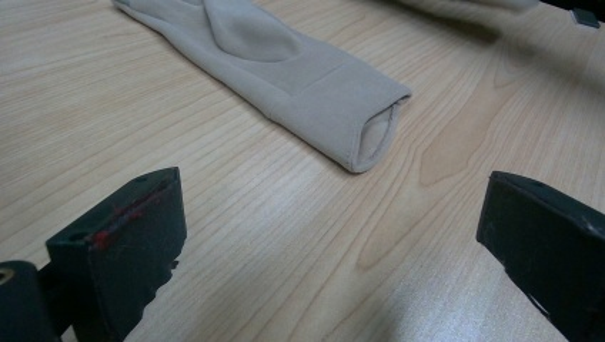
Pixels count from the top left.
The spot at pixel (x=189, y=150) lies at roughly 6.1 inches from the camera.
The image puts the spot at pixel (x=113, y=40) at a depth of 8.4 inches.
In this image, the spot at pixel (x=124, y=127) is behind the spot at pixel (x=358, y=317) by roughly 1.9 inches.
